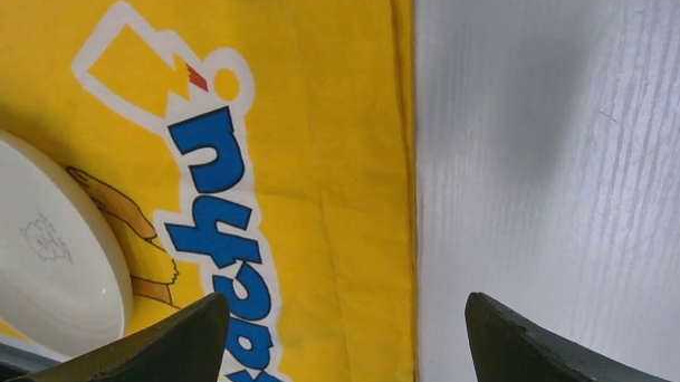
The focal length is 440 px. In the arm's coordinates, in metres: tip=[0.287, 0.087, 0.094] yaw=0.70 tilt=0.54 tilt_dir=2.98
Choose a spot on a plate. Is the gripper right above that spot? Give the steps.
Plate: pixel (65, 283)
Going straight down, the gripper lands at: (406, 216)
Offset right in the image ≈ -0.283 m
Offset up in the image ≈ -0.107 m
Image right, in the arm's axes = (cos(yaw), sin(yaw)) = (cos(0.70), sin(0.70)) = (0.765, 0.644)
Image up, in the arm's axes = (-sin(yaw), cos(yaw)) = (-0.644, 0.765)
Move = offset right * image right + offset up * image up = -0.283 * (0.765, 0.644) + (-0.107) * (-0.644, 0.765) = (-0.148, -0.264) m
Target = tip + move = (0.287, 0.087) + (-0.148, -0.264) = (0.139, -0.177) m
Distance to move = sqrt((-0.148)^2 + (-0.264)^2) = 0.303 m
Lined up (within 0.02 m)? 0.303 >= 0.02, so no
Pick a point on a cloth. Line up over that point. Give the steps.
Cloth: pixel (227, 108)
Going straight down, the gripper lands at: (406, 216)
Offset right in the image ≈ -0.099 m
Offset up in the image ≈ 0.044 m
Image right, in the arm's axes = (cos(yaw), sin(yaw)) = (cos(0.70), sin(0.70)) = (0.765, 0.644)
Image up, in the arm's axes = (-sin(yaw), cos(yaw)) = (-0.644, 0.765)
Move = offset right * image right + offset up * image up = -0.099 * (0.765, 0.644) + 0.044 * (-0.644, 0.765) = (-0.104, -0.030) m
Target = tip + move = (0.287, 0.087) + (-0.104, -0.030) = (0.183, 0.057) m
Distance to move = sqrt((-0.104)^2 + (-0.030)^2) = 0.108 m
Lined up to begin with (within 0.02 m)? 0.108 >= 0.02, so no
